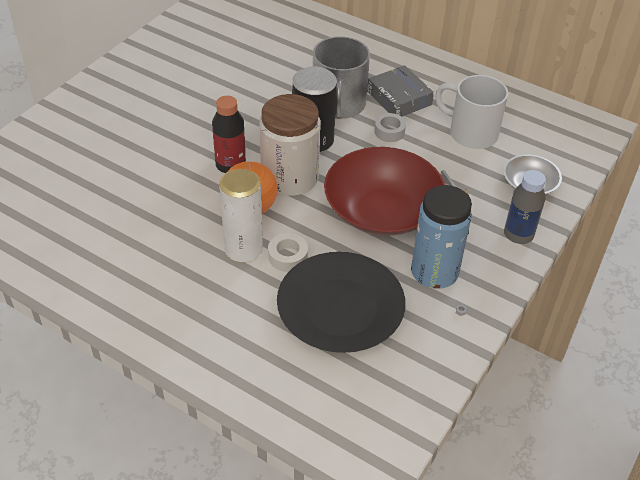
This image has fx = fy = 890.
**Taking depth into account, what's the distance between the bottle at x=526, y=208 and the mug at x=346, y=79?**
Approx. 0.36 meters

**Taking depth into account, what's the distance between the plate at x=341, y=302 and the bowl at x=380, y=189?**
Approx. 0.22 meters

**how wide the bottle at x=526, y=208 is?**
Approx. 0.04 meters

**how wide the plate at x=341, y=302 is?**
Approx. 0.17 meters

